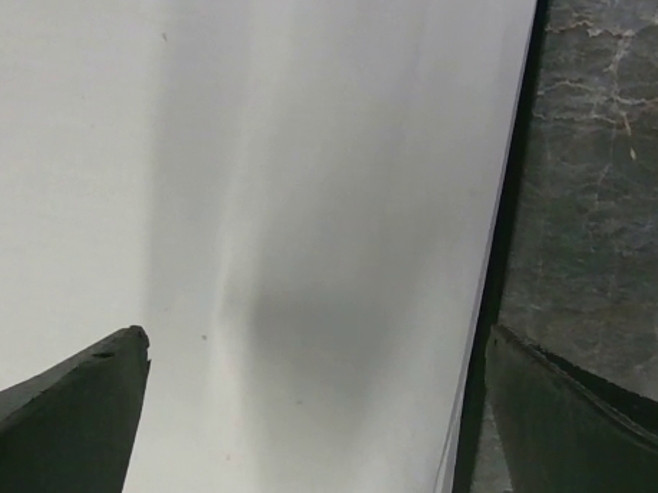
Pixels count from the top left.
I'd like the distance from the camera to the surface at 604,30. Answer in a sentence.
Its depth is about 14.9 centimeters.
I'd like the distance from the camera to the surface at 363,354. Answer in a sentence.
Its depth is about 17.4 centimeters.
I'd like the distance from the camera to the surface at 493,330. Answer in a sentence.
Its depth is about 14.5 centimeters.
